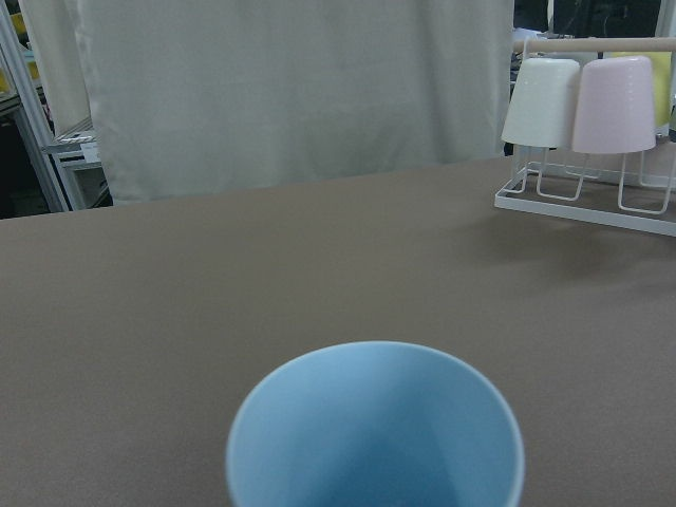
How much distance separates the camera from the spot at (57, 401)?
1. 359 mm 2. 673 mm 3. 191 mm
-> 1.
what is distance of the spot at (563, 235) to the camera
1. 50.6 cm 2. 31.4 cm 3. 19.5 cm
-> 1.
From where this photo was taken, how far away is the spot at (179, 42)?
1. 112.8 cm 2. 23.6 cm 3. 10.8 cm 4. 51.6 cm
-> 1.
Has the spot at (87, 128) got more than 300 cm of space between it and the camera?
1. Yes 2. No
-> 2.
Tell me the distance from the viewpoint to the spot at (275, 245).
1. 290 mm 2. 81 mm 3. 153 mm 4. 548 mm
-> 4.
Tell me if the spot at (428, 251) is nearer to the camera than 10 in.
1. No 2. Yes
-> 1.
